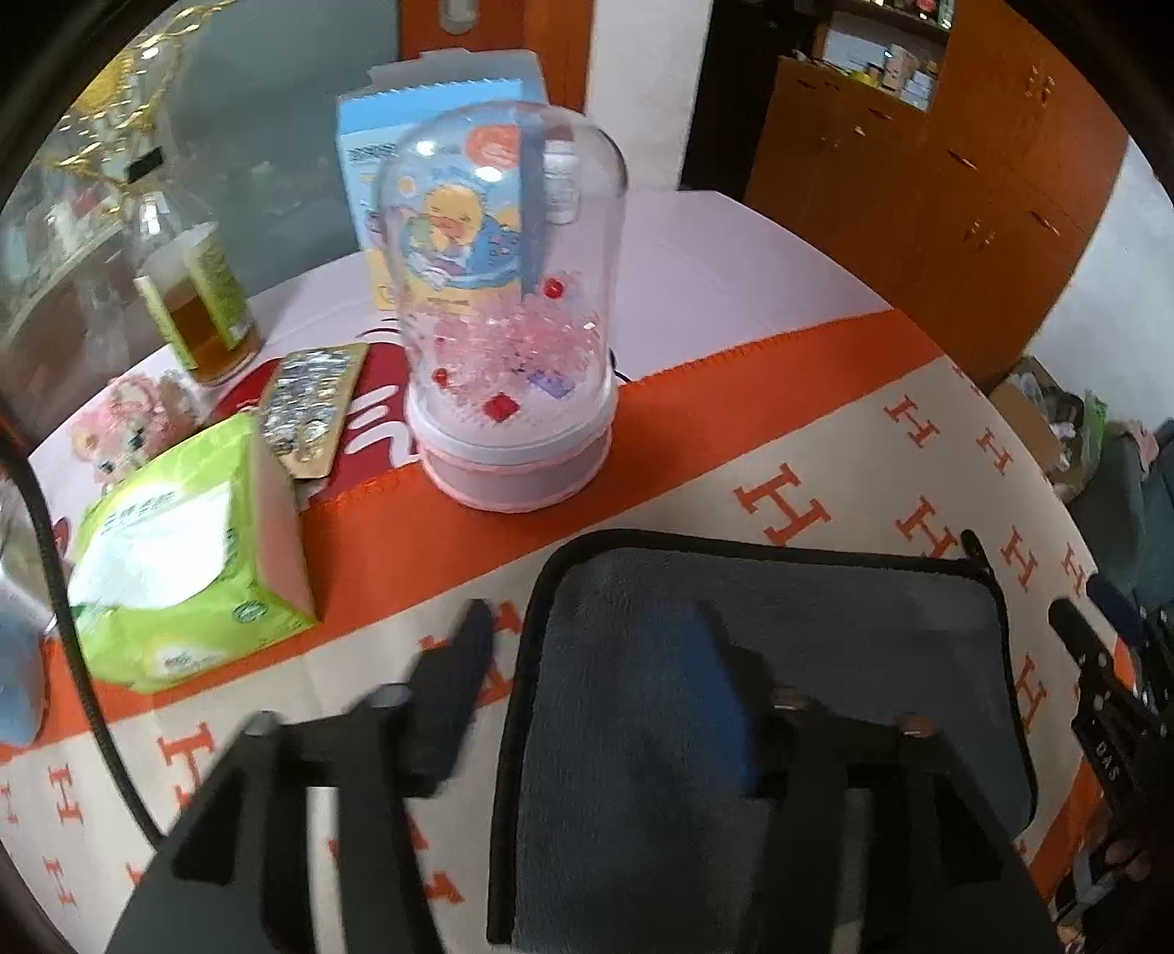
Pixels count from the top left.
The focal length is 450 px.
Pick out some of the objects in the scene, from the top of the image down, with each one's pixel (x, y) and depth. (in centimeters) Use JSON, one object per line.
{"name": "clear dome jar", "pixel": [502, 221], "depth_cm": 11.8}
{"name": "gray cloth mat", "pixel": [621, 848], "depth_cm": 13.0}

